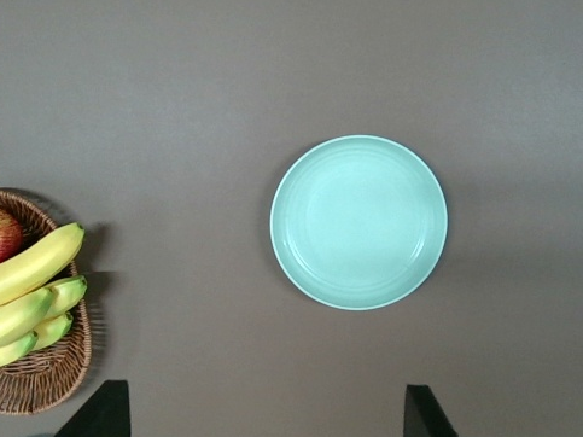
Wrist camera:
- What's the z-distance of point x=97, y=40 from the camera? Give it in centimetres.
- approximately 53.2 cm
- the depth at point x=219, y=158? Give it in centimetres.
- approximately 54.6 cm
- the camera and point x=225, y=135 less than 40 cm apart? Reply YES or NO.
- NO
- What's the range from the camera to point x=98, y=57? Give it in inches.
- approximately 21.0 in
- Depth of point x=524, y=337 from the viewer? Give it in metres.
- approximately 0.561 m
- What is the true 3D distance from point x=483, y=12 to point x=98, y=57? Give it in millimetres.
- approximately 431 mm
